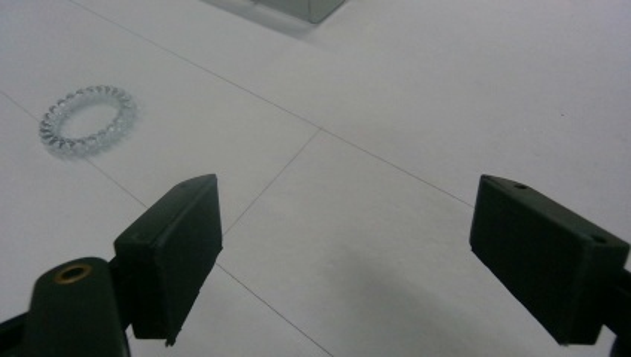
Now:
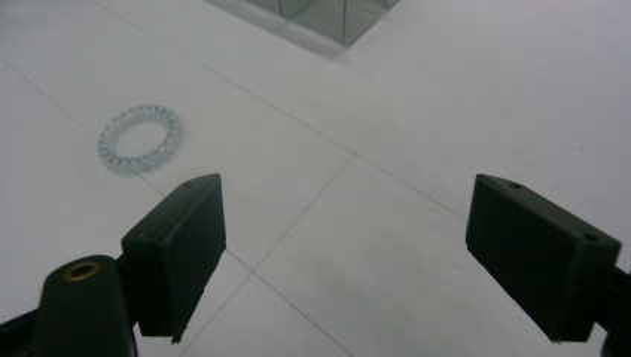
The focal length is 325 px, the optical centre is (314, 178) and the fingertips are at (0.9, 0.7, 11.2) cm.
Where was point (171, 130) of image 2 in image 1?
[123, 110]
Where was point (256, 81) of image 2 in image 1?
[218, 60]
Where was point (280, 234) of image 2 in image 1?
[238, 214]
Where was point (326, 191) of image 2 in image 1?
[290, 167]
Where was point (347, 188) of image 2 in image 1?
[313, 163]
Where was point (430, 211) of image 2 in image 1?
[404, 184]
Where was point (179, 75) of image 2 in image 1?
[135, 56]
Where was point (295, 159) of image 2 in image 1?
[256, 136]
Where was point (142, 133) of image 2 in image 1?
[89, 113]
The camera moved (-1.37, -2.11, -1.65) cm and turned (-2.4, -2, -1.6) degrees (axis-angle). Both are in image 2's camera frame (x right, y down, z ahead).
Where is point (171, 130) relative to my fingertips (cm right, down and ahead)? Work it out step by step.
In image 1: (123, 110)
Lens distortion: small
With the camera's turn undone = (123, 110) rotated by (2.4, 2, 1.6) degrees = (138, 92)
Parallax in y = 92 − 130 = -38 px
Pixels from centre = 92 − 178 = -86 px
Depth = (focal length × move down − pixels from centre × move ahead) ÷ parallax = (325 × (-2.11) − (-86) × (-1.65)) ÷ (-38) = (-685.75 − 141.9) ÷ (-38) = -827.65 ÷ (-38) = 21.8 cm
Right of the camera = (x − centre x) × depth ÷ focal length = (171 − 314) × 21.8 ÷ 325 = -9.6 cm
Down from the camera = (y − centre y) × depth ÷ focal length = (130 − 178) × 21.8 ÷ 325 = -3.2 cm
From the fingertips = (right, down, depth) − fingertips = (-9.6, -3.2, 21.8) − (0.9, 0.7, 11.2) = (-10.5, -3.9, 10.6) cm
Would closing now pinch that exact spot? no
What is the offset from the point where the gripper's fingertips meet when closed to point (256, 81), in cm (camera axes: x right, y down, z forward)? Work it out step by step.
In image 1: (218, 60)
Lens distortion: small
With the camera's turn undone = (218, 60) rotated by (2.4, 2, 1.6) degrees = (232, 43)
Parallax in y = 43 − 81 = -38 px
Pixels from centre = 43 − 178 = -135 px
Depth = (focal length × move down − pixels from centre × move ahead) ÷ parallax = (325 × (-2.11) − (-135) × (-1.65)) ÷ (-38) = (-685.75 − 222.75) ÷ (-38) = -908.5 ÷ (-38) = 23.9 cm
Right of the camera = (x − centre x) × depth ÷ focal length = (256 − 314) × 23.9 ÷ 325 = -4.3 cm
Down from the camera = (y − centre y) × depth ÷ focal length = (81 − 178) × 23.9 ÷ 325 = -7.1 cm
From the fingertips = (right, down, depth) − fingertips = (-4.3, -7.1, 23.9) − (0.9, 0.7, 11.2) = (-5.2, -7.8, 12.7) cm
Would closing now pinch that exact spot? no
